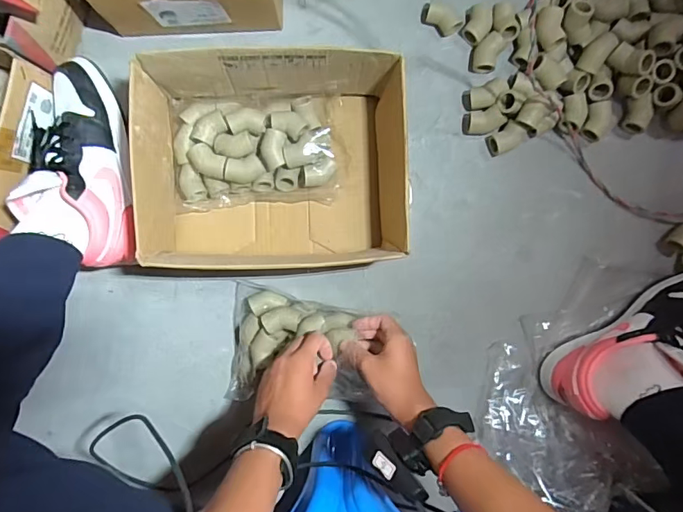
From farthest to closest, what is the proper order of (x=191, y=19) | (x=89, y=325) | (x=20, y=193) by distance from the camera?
(x=89, y=325)
(x=191, y=19)
(x=20, y=193)

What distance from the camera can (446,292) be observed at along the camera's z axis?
2.057 ft

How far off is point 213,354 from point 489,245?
39.7cm

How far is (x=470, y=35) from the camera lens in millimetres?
604

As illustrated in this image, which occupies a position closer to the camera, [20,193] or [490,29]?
[20,193]

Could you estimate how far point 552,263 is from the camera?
614 millimetres

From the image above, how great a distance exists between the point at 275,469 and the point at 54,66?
0.537 meters

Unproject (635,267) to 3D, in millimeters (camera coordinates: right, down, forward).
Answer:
(382, 14, 612)

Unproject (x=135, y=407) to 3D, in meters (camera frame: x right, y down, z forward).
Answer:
(-0.281, 0.207, 0.633)

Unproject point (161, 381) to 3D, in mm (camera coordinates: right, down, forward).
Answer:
(-244, 170, 630)

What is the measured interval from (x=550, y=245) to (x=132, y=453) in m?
0.619

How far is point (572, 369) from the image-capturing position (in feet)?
1.811

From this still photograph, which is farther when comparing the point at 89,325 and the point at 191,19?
the point at 89,325

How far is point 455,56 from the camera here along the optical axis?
0.617 meters

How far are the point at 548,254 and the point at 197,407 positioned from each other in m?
0.510

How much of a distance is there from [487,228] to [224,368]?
1.311 feet

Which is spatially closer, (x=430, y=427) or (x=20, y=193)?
(x=430, y=427)

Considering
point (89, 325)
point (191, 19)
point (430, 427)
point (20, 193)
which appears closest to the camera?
point (430, 427)

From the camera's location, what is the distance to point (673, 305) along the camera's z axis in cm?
55.7

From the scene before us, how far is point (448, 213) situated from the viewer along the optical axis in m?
0.627

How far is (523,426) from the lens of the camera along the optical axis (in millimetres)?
608

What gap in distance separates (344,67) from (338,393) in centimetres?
41.0

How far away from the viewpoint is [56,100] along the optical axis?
1.876ft
